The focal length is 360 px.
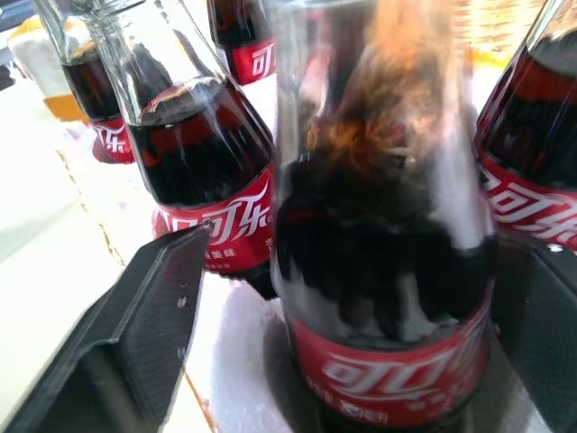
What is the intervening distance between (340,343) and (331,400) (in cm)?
1.8

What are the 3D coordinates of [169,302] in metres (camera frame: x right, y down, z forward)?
(-0.023, 0.017, 0.071)

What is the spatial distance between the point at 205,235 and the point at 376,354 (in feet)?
0.168

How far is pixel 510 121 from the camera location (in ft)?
0.325

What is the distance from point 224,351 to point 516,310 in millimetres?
69

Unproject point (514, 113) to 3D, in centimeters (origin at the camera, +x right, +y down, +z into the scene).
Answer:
(6.3, -2.8, 9.8)

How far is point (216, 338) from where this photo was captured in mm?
95

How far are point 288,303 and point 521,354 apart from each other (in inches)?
1.98

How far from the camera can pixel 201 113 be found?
10.4 centimetres

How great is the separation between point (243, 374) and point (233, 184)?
0.054 m

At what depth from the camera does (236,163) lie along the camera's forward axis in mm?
109

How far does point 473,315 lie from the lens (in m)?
0.066

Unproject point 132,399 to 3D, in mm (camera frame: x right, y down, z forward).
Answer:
(-27, 32, 61)

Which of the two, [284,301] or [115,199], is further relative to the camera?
[115,199]

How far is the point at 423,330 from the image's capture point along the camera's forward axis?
0.062 meters

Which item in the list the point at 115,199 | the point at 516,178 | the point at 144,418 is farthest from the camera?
the point at 115,199

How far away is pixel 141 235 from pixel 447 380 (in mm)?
105

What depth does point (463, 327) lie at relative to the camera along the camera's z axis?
2.55 inches

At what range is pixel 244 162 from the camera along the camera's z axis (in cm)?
11.0

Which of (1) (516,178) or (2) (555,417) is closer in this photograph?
(2) (555,417)

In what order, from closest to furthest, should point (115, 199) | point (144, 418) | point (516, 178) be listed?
point (144, 418), point (516, 178), point (115, 199)

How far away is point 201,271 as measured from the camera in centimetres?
9.0

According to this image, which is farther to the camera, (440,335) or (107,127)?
(107,127)
